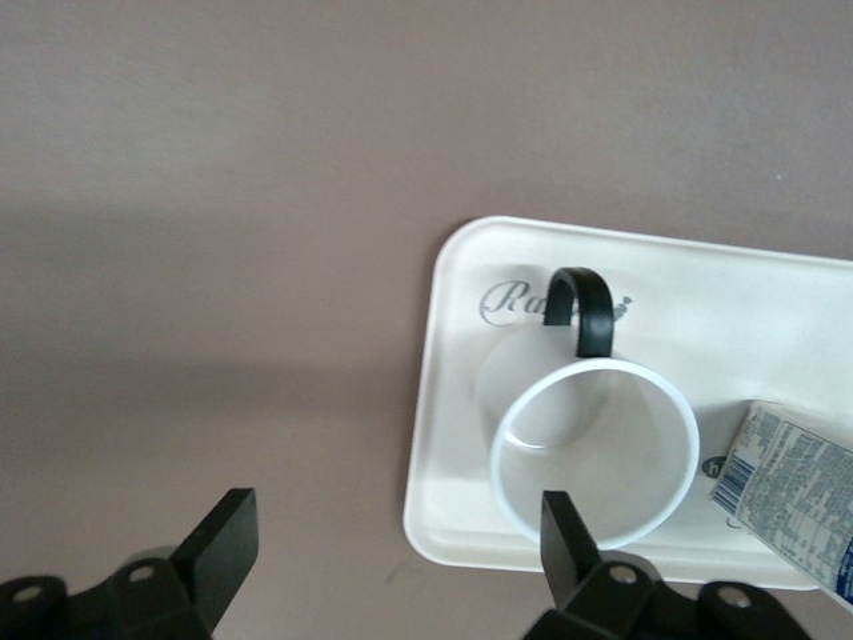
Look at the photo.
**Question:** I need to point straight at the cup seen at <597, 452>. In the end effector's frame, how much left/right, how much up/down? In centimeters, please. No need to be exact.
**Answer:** The gripper should go 11 centimetres right and 2 centimetres down.

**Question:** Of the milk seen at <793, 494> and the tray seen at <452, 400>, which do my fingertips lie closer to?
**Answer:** Go with the tray.

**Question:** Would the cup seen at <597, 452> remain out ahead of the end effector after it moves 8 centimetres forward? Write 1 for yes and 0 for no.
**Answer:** 1

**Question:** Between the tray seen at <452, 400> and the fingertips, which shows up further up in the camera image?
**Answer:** In the camera image, the tray seen at <452, 400> appears further up.

